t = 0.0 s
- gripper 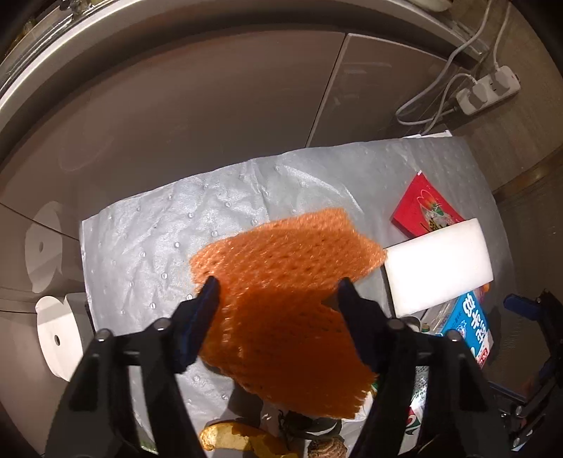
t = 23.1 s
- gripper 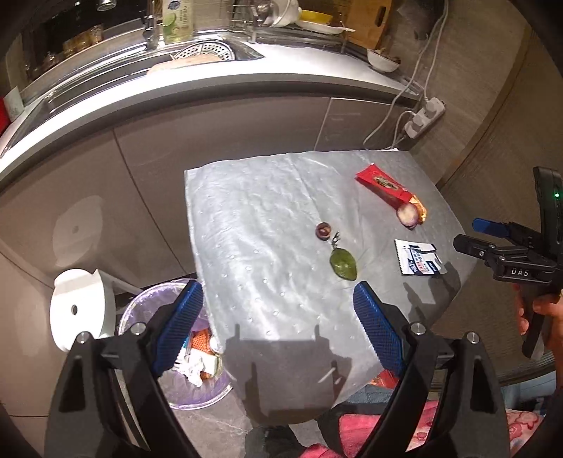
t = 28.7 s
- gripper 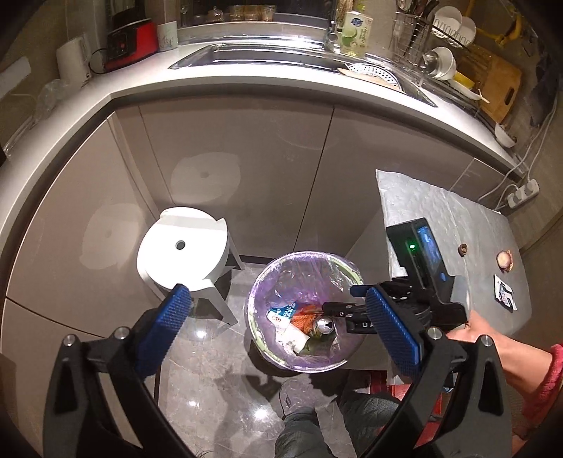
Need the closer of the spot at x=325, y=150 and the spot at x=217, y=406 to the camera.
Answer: spot at x=325, y=150
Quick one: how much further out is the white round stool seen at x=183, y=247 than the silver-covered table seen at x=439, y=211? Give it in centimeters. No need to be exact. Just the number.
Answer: 22
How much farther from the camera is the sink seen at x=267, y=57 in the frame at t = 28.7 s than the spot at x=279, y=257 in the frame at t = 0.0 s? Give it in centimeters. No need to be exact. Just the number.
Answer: 51
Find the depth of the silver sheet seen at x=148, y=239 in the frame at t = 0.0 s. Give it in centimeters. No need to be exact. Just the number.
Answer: 16
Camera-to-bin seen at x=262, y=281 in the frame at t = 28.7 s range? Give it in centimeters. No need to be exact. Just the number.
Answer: 45
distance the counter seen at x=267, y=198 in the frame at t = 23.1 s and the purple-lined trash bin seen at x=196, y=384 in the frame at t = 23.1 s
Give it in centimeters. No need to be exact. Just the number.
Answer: 47
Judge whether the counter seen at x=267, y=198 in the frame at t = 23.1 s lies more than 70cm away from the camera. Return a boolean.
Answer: false
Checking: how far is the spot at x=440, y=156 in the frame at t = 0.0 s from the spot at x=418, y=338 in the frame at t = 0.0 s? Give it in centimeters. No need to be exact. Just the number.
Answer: 29
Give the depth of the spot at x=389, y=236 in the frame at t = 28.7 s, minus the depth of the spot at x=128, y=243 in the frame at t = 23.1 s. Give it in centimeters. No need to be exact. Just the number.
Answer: -34
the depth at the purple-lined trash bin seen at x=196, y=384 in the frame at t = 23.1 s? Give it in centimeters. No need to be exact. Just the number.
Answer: 41
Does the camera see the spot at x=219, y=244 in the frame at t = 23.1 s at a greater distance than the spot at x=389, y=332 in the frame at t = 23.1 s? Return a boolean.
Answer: true
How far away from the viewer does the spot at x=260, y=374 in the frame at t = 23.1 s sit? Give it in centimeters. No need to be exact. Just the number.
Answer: 22
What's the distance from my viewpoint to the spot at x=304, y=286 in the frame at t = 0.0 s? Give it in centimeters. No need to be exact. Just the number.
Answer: 12
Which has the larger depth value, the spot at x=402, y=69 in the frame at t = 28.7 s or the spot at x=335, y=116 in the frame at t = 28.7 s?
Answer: spot at x=402, y=69 in the frame at t = 28.7 s
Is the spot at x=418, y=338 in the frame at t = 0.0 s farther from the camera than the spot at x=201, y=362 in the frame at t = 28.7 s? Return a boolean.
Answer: false
